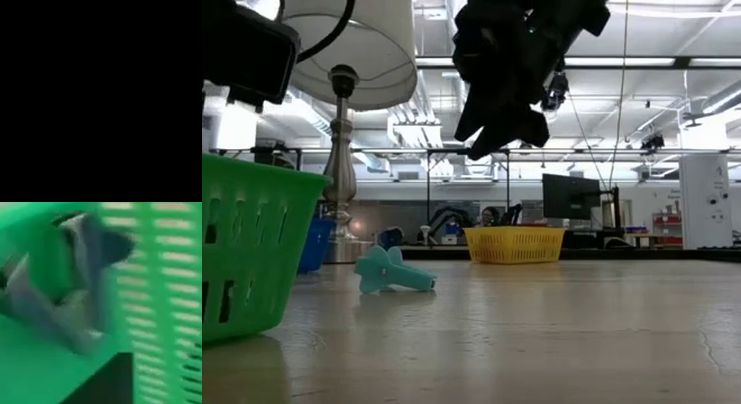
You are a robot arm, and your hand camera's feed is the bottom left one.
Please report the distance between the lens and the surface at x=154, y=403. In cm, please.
I'd estimate 23 cm.
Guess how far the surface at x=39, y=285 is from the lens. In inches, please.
Estimated at 7 in.
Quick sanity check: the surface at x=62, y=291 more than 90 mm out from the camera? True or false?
True.
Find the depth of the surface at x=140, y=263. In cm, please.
Maybe 19 cm.
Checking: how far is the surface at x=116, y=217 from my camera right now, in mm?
Roughly 183 mm.
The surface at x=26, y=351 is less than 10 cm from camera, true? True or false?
False.
